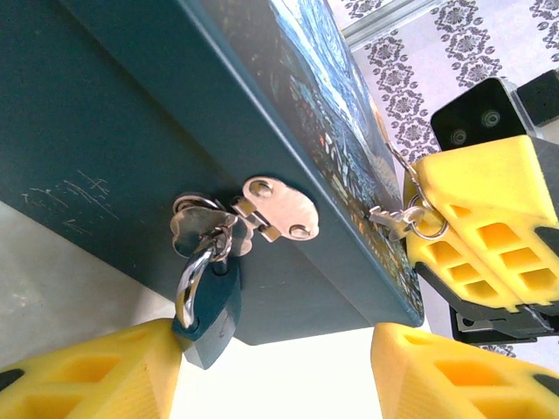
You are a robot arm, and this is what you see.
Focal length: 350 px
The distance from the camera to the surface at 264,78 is 6.0 centimetres.
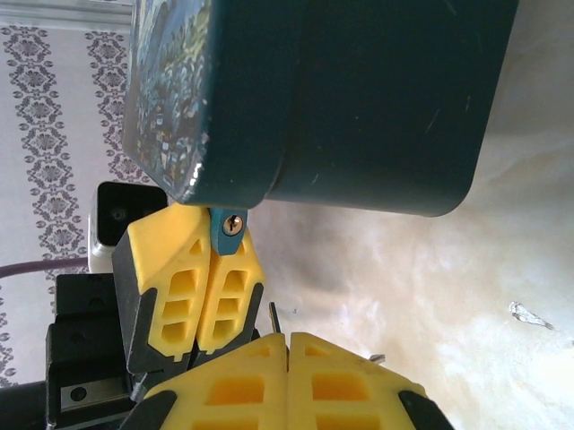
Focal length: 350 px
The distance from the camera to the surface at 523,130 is 10.5 centimetres.
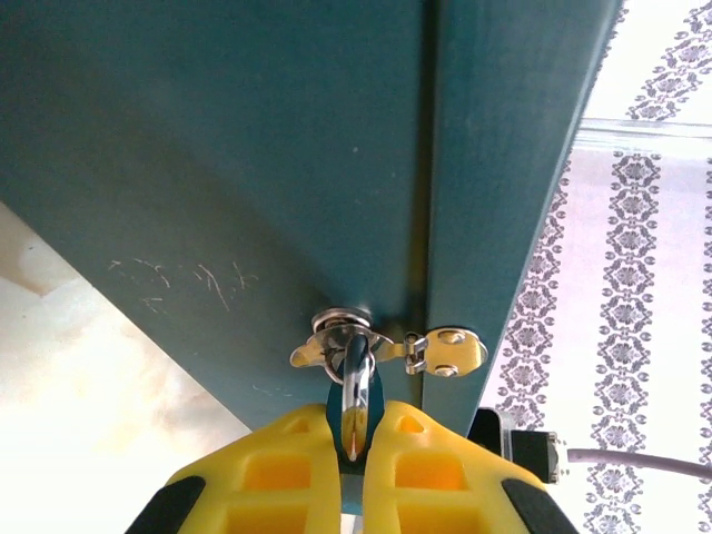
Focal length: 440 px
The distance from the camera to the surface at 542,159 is 5.3 centimetres.
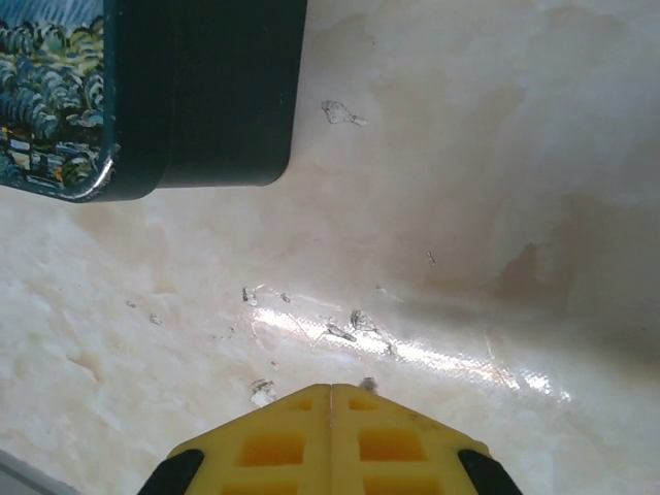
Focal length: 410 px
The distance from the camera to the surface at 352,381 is 15.0 centimetres.
